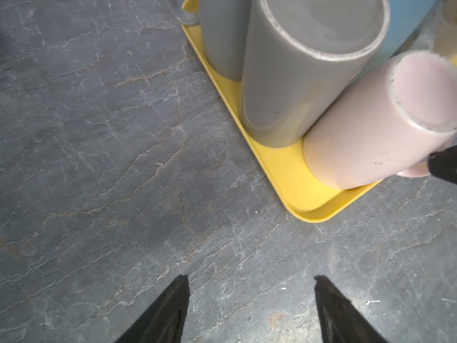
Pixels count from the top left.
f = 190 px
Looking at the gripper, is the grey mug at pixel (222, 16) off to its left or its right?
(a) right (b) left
b
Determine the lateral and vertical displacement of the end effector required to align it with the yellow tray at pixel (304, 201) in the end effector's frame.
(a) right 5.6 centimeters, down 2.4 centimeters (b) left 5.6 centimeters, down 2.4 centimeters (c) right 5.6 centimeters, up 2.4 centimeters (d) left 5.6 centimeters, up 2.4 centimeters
a
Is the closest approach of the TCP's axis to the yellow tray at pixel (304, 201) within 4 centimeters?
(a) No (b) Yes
a
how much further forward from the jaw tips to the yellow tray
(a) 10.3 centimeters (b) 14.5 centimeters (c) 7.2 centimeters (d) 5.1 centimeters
a
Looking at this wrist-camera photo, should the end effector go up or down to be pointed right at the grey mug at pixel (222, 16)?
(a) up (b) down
a
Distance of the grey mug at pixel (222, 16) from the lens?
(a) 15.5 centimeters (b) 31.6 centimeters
a
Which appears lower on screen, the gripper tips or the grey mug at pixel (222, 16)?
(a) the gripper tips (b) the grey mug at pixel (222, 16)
a
